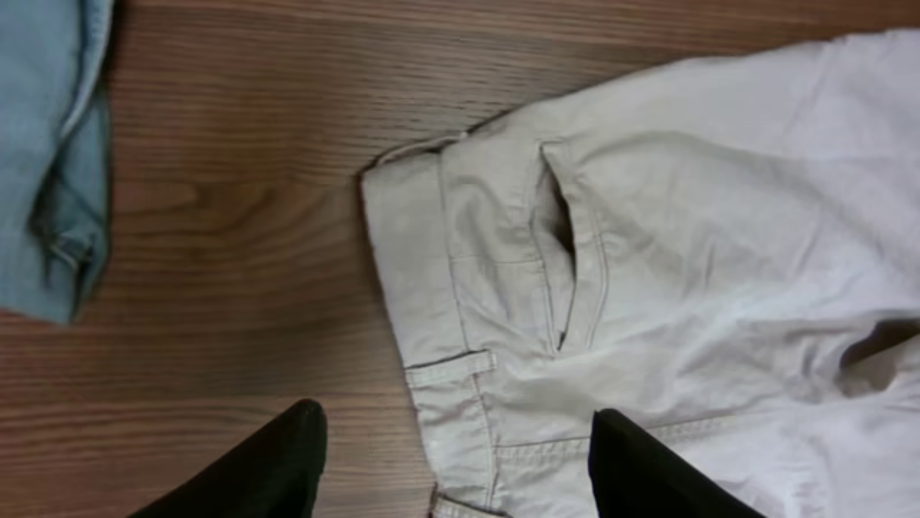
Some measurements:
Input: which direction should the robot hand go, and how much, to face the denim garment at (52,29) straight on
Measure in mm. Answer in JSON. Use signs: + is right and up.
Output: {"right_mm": -169, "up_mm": 73}
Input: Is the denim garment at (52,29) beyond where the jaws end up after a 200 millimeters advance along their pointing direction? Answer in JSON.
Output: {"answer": false}
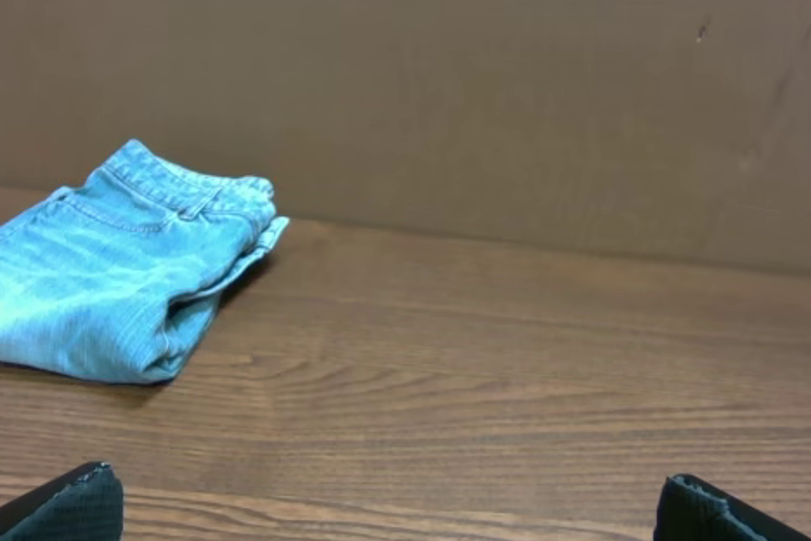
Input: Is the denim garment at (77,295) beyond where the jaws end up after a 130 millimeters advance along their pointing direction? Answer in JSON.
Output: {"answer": true}
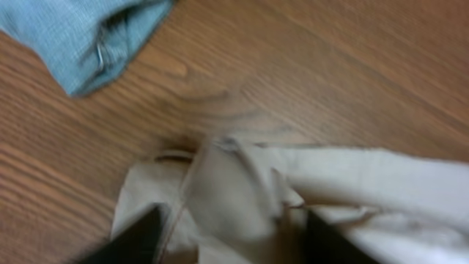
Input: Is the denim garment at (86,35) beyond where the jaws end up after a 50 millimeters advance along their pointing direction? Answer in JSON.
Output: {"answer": true}
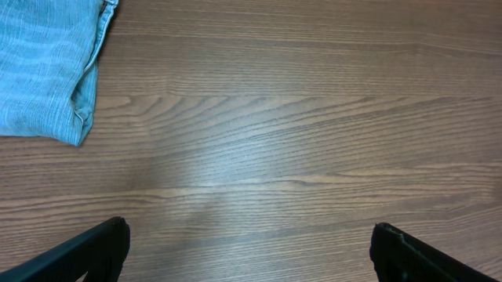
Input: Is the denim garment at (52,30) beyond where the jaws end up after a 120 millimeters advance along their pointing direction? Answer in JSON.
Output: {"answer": true}
